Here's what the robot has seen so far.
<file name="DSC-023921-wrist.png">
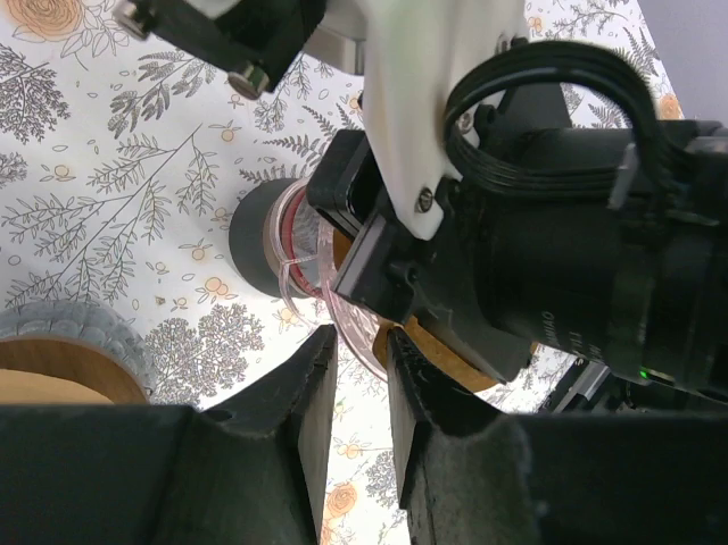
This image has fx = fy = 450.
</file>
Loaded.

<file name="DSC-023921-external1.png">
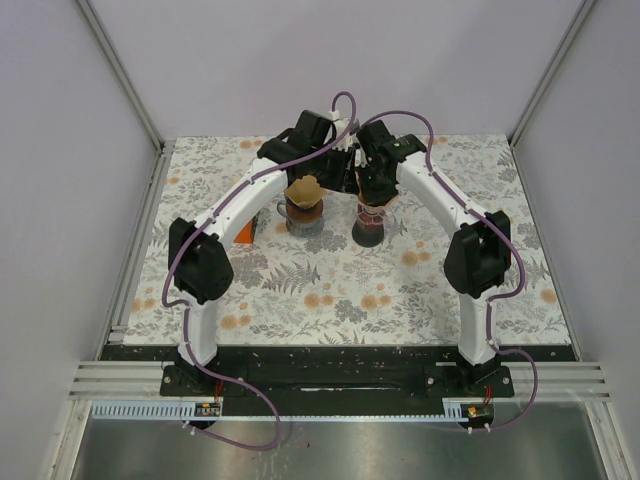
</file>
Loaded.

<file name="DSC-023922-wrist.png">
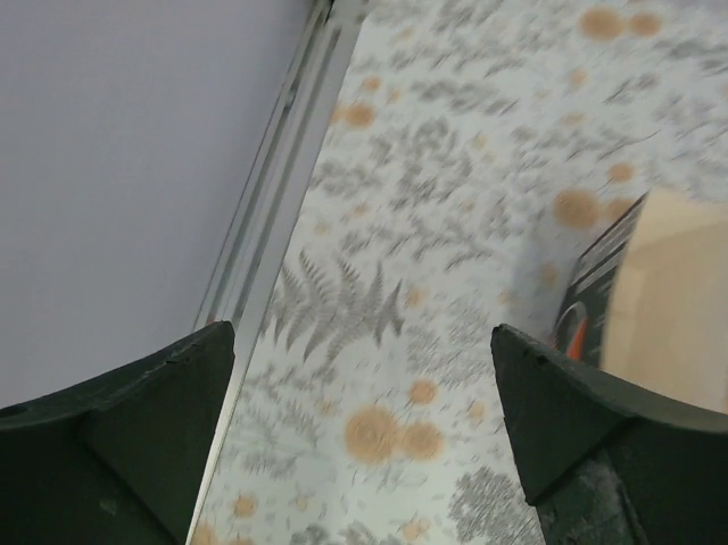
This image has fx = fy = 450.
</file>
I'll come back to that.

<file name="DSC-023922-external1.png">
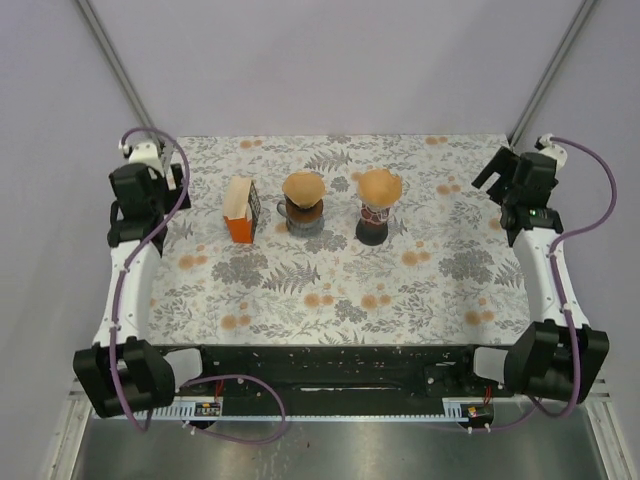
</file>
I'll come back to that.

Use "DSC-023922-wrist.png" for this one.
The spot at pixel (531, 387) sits 11 cm from the camera.
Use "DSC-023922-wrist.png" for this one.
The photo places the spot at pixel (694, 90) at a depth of 41 cm.
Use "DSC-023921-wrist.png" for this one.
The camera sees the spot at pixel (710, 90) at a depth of 53 cm.
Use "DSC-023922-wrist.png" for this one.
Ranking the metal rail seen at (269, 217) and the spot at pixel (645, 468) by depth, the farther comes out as the metal rail seen at (269, 217).
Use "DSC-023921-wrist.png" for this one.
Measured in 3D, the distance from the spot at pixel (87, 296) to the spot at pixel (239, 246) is 10 cm.
